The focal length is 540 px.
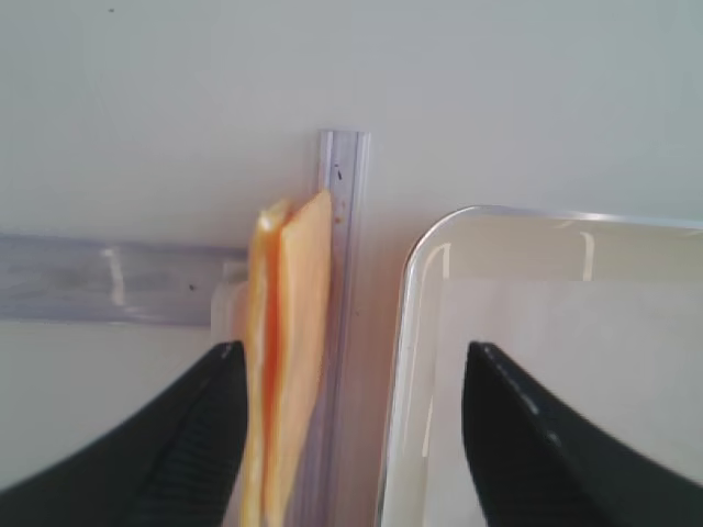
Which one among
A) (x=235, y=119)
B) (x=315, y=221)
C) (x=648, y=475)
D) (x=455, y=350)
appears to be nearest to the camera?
(x=648, y=475)

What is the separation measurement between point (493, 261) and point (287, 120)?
0.105m

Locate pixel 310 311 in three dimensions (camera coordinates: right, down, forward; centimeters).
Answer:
(-1.3, 2.2, 16.5)

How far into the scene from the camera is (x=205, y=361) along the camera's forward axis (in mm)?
101

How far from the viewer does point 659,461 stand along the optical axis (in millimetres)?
253

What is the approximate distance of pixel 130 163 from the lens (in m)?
0.214

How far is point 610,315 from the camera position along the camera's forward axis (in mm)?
238

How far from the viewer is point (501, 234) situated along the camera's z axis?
0.751 ft

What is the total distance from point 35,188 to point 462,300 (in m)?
0.180

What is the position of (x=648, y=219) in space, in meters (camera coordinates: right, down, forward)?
(0.123, -0.009, 0.226)

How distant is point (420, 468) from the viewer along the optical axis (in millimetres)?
250

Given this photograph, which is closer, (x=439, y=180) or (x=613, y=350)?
(x=439, y=180)

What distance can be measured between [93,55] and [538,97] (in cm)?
17.3

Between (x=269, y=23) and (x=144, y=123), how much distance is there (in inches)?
2.45

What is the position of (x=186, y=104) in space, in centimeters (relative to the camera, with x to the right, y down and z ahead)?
(-6.5, -5.3, 21.1)

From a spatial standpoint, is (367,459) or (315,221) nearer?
(315,221)

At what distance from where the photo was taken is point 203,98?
0.211 meters

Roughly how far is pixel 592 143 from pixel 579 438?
16.8 centimetres

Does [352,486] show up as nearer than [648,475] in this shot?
No

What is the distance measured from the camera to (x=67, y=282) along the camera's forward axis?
0.222 m

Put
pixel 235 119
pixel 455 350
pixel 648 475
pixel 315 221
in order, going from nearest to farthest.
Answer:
pixel 648 475 → pixel 315 221 → pixel 235 119 → pixel 455 350

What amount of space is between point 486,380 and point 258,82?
0.151 meters

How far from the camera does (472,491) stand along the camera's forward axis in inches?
9.96
